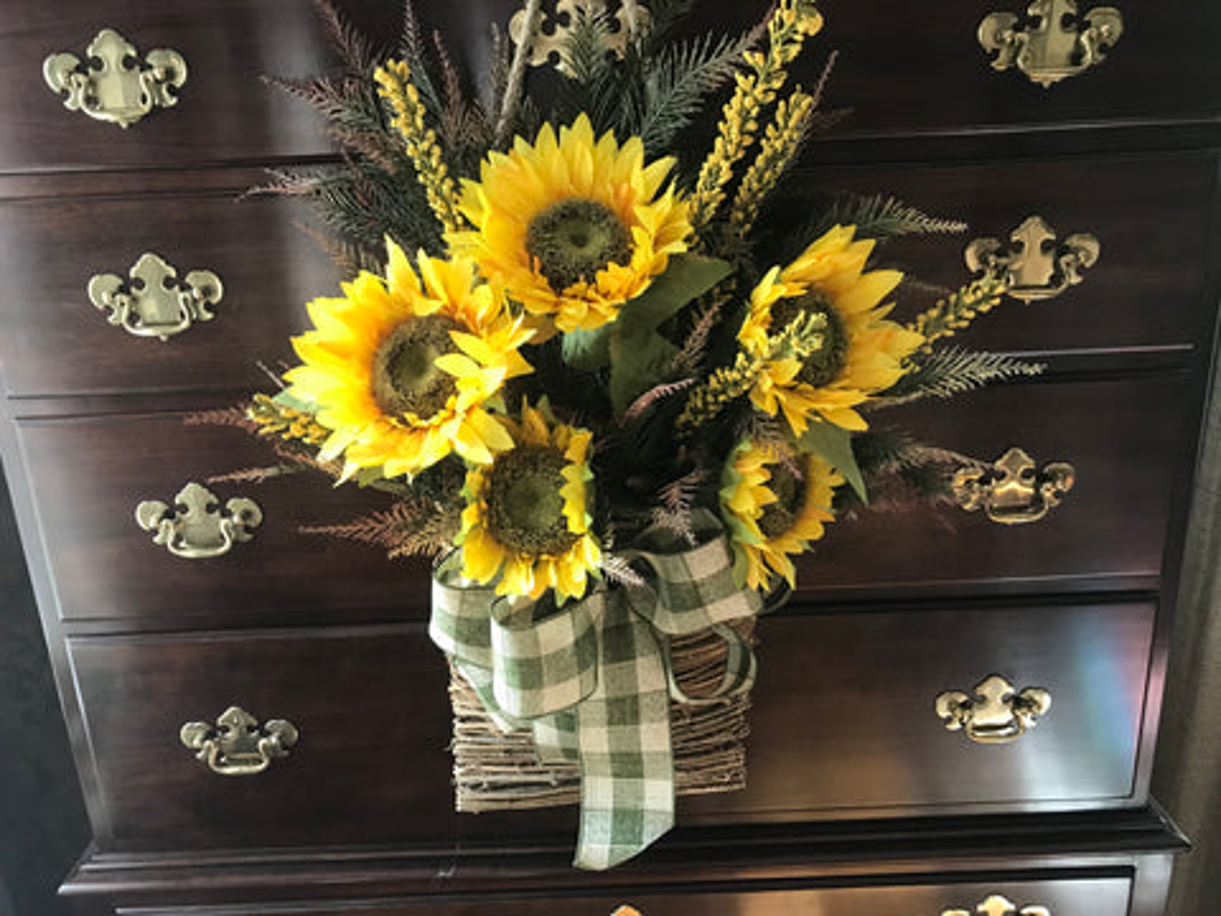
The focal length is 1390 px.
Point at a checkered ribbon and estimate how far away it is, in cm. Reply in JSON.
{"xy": [601, 675], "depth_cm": 104.0}
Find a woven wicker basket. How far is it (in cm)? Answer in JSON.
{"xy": [555, 784], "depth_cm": 112.9}
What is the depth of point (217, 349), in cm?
115.2
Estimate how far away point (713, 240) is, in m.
0.998
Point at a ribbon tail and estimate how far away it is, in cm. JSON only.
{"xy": [624, 746], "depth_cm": 105.7}
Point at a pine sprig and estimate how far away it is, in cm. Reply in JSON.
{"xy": [955, 375], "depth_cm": 103.0}
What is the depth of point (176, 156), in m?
1.106
